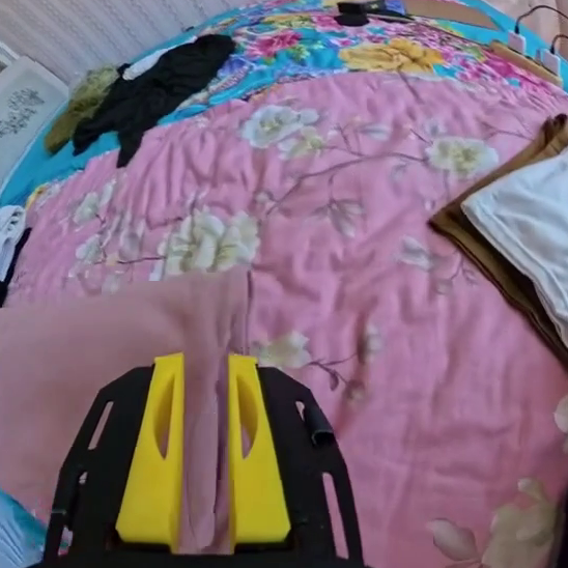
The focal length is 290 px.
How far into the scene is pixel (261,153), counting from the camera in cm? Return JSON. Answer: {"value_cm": 37.3}
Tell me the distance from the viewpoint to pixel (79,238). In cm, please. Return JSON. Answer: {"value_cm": 44.4}
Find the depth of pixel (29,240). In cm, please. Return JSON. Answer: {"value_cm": 52.2}
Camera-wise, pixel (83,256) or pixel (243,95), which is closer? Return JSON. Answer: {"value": "pixel (83,256)"}
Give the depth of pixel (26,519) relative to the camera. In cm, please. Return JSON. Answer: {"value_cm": 25.8}
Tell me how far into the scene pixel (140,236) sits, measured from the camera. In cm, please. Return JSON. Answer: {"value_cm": 39.1}
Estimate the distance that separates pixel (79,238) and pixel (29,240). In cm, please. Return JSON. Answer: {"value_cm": 24.2}
